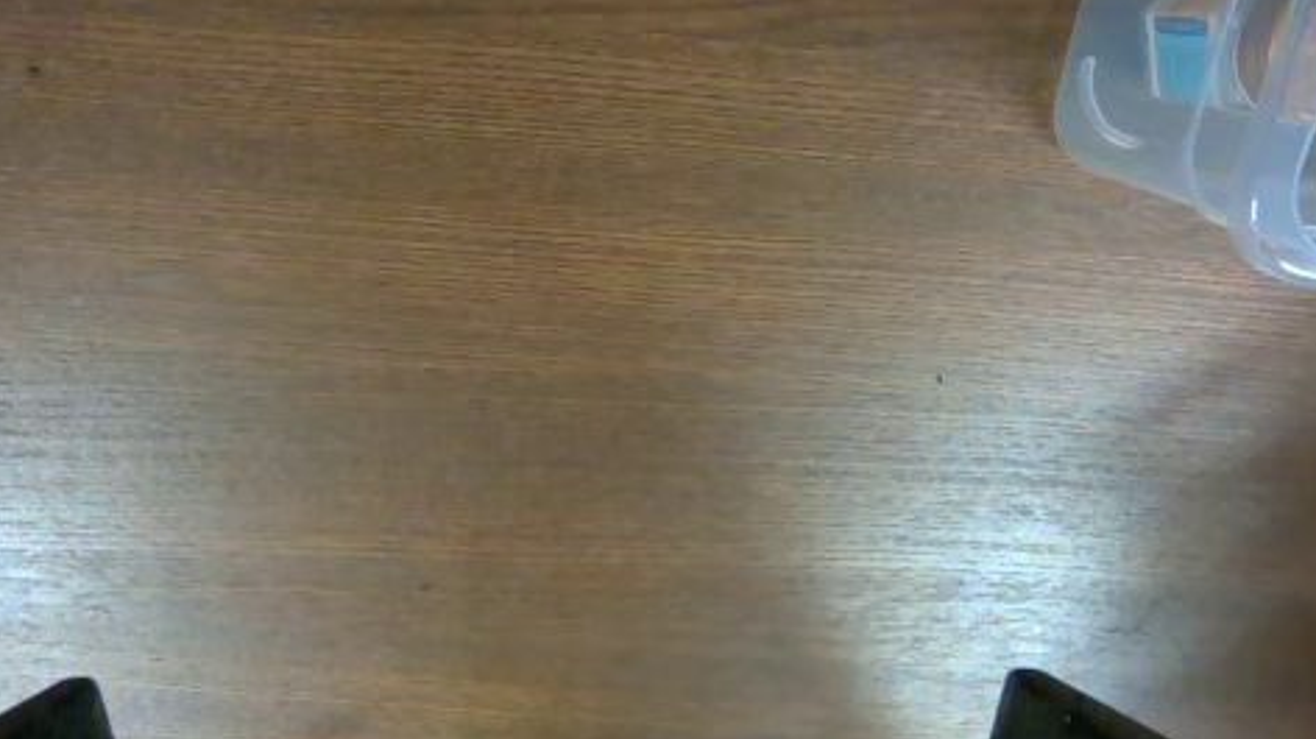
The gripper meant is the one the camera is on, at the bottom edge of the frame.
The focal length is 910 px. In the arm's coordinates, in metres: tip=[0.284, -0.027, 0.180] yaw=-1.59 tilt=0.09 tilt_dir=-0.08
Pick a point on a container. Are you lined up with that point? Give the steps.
Container: pixel (1256, 90)
Spot straight below the gripper: (555, 288)
Error right in the picture: about 0.128 m
Error up in the picture: about 0.061 m
Picture right, in the arm's axes = (cos(yaw), sin(yaw)) = (cos(-1.59), sin(-1.59)) = (-0.019, -1.000)
Picture up, in the arm's axes = (-sin(yaw), cos(yaw)) = (1.000, -0.019)
Move = error right * picture right + error up * picture up = 0.128 * (-0.019, -1.000) + 0.061 * (1.000, -0.019) = (0.059, -0.129) m
New position = tip + move = (0.284, -0.027) + (0.059, -0.129) = (0.343, -0.156) m
Length of the move = sqrt(0.059^2 + (-0.129)^2) = 0.142 m
Lined up (within 0.02 m)? 0.142 >= 0.02, so no
